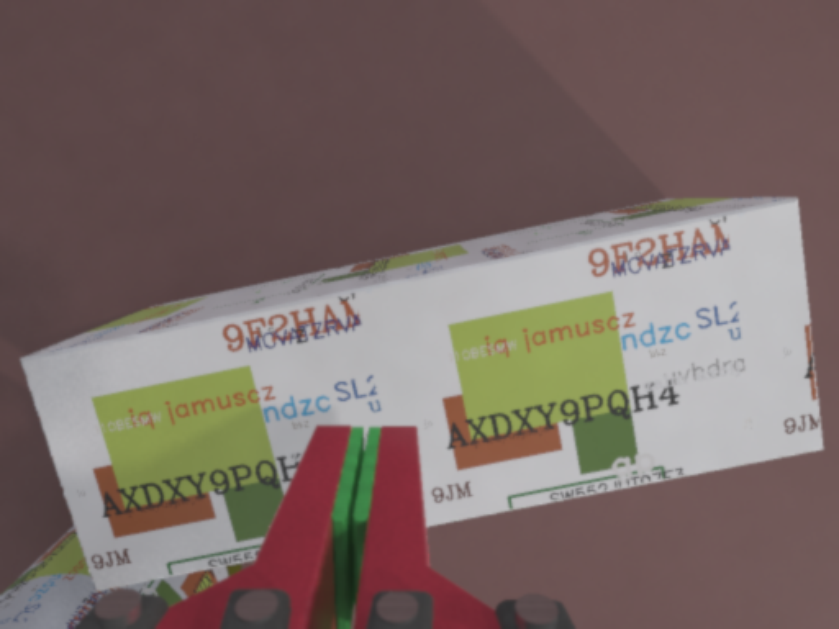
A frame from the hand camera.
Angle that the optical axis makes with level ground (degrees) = 80
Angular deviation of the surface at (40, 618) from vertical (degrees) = 0
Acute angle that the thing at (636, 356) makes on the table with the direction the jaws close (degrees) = 12
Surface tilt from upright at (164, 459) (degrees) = 90
